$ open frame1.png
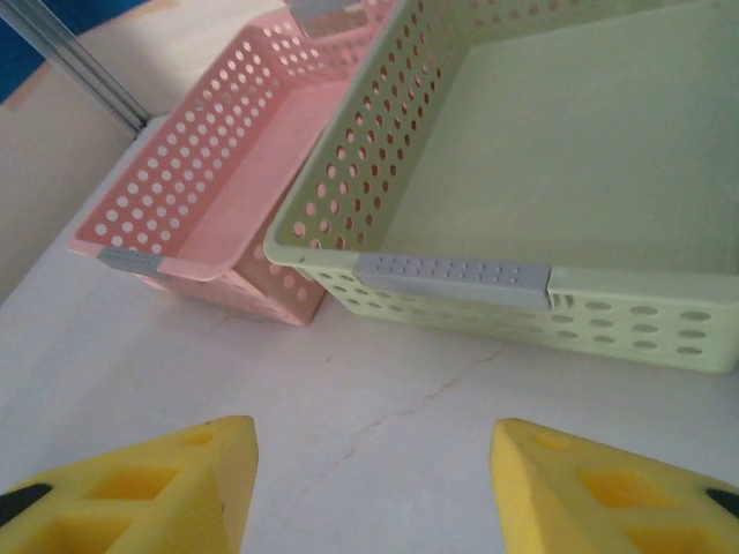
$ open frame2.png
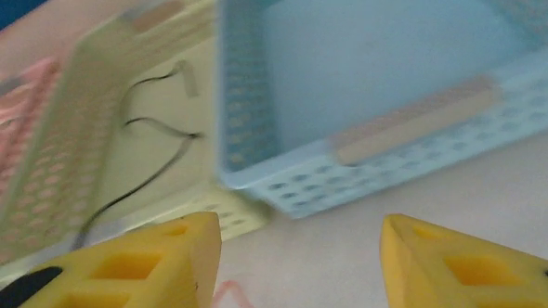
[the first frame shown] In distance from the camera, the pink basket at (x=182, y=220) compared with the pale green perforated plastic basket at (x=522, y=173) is farther.
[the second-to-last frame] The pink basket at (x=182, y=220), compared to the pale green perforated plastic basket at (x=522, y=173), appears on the left side in the image.
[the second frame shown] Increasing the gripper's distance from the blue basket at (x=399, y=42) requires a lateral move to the left.
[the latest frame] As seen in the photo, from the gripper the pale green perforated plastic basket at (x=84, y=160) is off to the left.
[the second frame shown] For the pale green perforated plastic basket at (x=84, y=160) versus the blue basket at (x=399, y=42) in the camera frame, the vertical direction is down.
